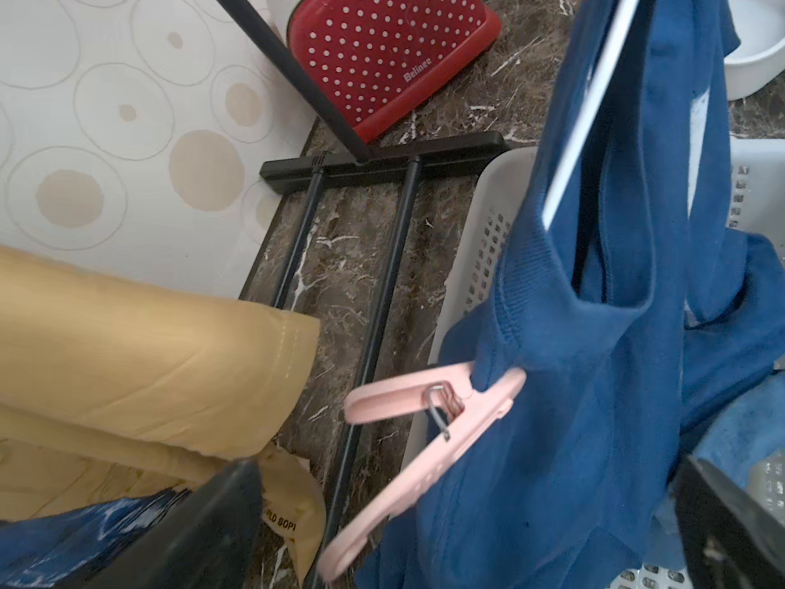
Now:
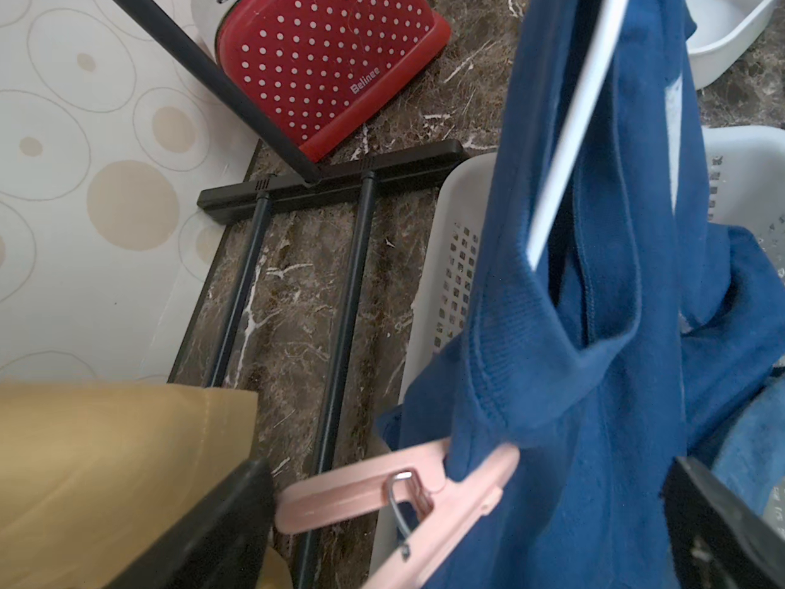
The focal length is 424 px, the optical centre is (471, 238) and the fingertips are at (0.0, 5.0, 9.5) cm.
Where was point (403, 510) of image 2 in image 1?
[438, 412]
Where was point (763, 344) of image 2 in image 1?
[763, 342]
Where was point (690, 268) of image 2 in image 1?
[702, 267]
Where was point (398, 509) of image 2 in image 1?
[435, 410]
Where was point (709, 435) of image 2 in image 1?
[704, 419]
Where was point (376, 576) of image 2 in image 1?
[424, 453]
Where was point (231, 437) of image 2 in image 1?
[299, 351]
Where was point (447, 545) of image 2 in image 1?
[472, 437]
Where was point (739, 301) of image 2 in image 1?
[746, 302]
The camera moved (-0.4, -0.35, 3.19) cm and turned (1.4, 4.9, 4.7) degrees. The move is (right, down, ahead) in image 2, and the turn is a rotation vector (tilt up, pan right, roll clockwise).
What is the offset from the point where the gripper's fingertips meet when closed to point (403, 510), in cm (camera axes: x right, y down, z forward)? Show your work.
Same point in image 1: (438, 412)
Lens distortion: small
Without the rotation = (438, 412) rotated by (-1.4, -4.9, -4.7) degrees = (416, 430)
Shift in y = 430 − 510 = -80 px
Pixels from centre = 430 − 238 = 192 px
Depth = (focal length × move down − pixels from centre × move ahead) ÷ shift = (424 × (-0.35) − 192 × 3.19) ÷ (-80) = (-148.4 − 612.48) ÷ (-80) = -760.88 ÷ (-80) = 9.5 cm
Right of the camera ≈ -1.5 cm
Down from the camera ≈ 5.7 cm
From the fingertips = (right, down, depth) − fingertips = (-1.5, 5.7, 9.5) − (0.0, 5.0, 9.5) = (-1.5, 0.7, 0.0) cm
Between the fingers? yes
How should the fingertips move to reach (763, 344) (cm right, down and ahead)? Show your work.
Same point in image 1: (763, 342)
Lens distortion: small
Without the rotation = (763, 342) rotated by (-1.4, -4.9, -4.7) degrees = (721, 325)
Shift in x = 721 − 763 = -42 px
Pixels from centre = 721 − 471 = 250 px
Depth = (focal length × move right − pixels from centre × move ahead) ÷ shift = (424 × (-0.4) − 250 × 3.19) ÷ (-42) = (-169.6 − 797.5) ÷ (-42) = -967.1 ÷ (-42) = 23.0 cm
Right of the camera ≈ 15.9 cm
Down from the camera ≈ 5.4 cm
From the fingertips = (right, down, depth) − fingertips = (15.9, 5.4, 23.0) − (0.0, 5.0, 9.5) = (15.9, 0.4, 13.5) cm
Between the fingers? no
